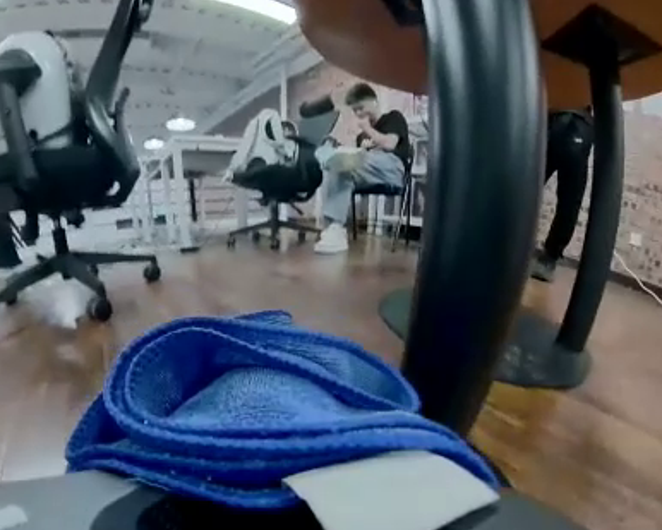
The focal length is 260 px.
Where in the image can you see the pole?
[469,141]

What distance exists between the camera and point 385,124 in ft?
5.180

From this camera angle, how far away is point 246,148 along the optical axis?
1.491 metres

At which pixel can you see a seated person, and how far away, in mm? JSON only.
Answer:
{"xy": [371, 141], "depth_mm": 1670}

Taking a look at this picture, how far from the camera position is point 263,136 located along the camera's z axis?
1456mm

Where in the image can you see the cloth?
(246, 409)

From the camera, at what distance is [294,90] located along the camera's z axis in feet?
12.091

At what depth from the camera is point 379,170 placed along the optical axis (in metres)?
1.477
